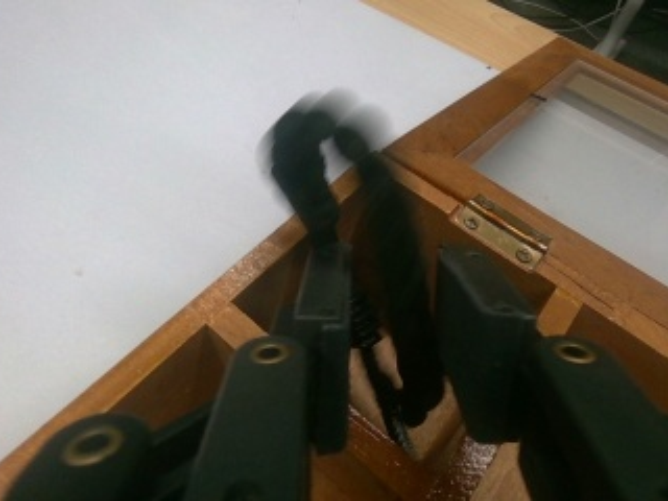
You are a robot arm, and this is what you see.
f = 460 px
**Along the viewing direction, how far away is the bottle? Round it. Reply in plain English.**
No bottle in view, so I can't say.

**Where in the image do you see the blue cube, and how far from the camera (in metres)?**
I don't see any blue cube in this image.

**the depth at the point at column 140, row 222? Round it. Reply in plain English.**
I'd say 0.18m.

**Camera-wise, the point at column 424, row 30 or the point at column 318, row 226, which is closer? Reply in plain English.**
That would be the point at column 318, row 226.

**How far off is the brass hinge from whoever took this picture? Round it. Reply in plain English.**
Around 0.12m.

